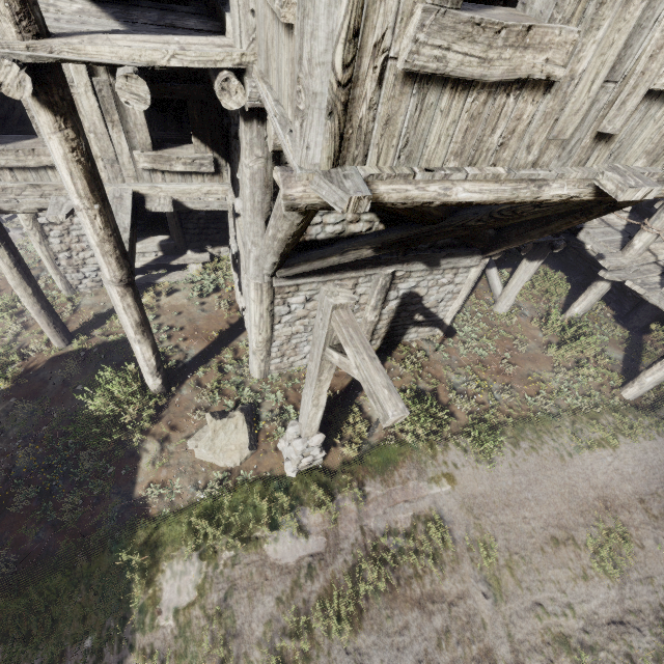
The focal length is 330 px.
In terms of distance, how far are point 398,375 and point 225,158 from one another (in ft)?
20.5

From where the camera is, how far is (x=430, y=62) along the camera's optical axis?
216 centimetres

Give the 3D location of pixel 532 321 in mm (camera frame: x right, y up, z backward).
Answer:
(5933, 322, -9812)

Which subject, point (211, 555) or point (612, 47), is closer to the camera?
point (612, 47)

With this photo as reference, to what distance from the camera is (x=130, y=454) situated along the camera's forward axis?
6988mm

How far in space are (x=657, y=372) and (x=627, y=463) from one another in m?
2.41

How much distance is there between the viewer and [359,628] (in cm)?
528

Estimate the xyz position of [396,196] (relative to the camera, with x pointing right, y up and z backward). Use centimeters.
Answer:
(55, 114, -280)

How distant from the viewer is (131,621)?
519cm

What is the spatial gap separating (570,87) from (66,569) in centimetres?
955

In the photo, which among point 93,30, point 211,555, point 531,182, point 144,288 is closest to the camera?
point 531,182

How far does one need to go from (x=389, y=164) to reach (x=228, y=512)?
6.40m

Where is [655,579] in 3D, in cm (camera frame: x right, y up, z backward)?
(584, -447, -600)

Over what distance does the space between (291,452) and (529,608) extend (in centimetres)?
479

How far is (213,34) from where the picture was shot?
4.33 metres

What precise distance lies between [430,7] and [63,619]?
28.4 feet

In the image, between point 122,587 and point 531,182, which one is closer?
point 531,182

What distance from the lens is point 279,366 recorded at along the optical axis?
8.09 metres

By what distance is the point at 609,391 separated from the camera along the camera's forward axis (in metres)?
8.72

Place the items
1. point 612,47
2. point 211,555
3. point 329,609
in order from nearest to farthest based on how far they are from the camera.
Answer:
point 612,47 < point 329,609 < point 211,555

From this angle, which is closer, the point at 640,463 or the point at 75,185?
the point at 75,185

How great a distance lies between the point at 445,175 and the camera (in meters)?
2.79

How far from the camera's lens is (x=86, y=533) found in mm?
6188
